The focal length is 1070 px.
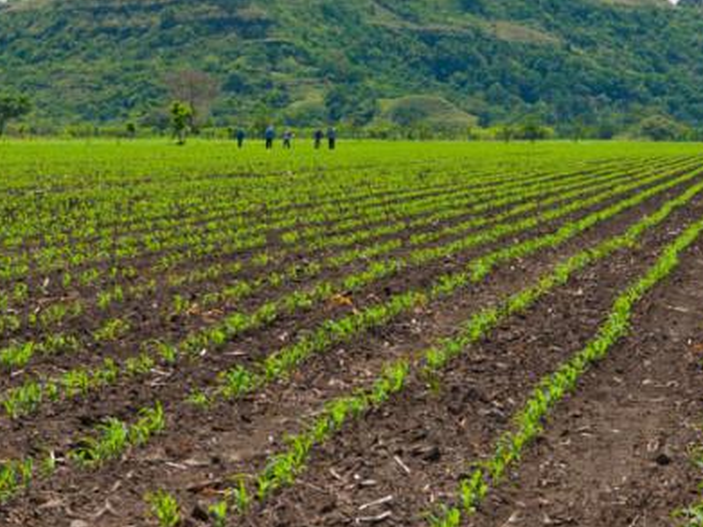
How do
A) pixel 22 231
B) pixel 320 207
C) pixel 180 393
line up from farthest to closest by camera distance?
1. pixel 320 207
2. pixel 22 231
3. pixel 180 393

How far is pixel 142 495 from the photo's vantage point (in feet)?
25.1

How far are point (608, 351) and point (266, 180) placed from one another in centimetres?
3029

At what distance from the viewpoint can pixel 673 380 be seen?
422 inches

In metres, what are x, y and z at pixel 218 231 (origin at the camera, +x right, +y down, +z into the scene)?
(-2.97, -0.73, 24.16)

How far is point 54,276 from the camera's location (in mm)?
17354

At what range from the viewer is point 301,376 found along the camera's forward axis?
1091cm

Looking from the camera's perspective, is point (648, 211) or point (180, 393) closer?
point (180, 393)

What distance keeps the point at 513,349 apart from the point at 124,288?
661cm

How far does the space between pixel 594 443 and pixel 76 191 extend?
28.7 metres

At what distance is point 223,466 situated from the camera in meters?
8.24

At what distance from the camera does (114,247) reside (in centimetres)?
2113

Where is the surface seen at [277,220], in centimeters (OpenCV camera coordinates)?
(-181, -107, 2652)

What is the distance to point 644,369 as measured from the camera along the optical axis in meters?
11.2

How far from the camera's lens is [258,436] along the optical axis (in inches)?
353

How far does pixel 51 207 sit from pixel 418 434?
22229 mm

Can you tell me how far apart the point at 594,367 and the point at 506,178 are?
114ft

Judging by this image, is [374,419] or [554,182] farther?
[554,182]

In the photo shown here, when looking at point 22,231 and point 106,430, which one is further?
point 22,231

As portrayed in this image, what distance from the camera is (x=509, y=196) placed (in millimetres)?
34646

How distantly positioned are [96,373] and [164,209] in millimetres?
18776

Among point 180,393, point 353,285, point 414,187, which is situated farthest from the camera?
point 414,187

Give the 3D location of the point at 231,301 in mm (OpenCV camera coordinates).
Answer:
(-1673, 521, 15093)
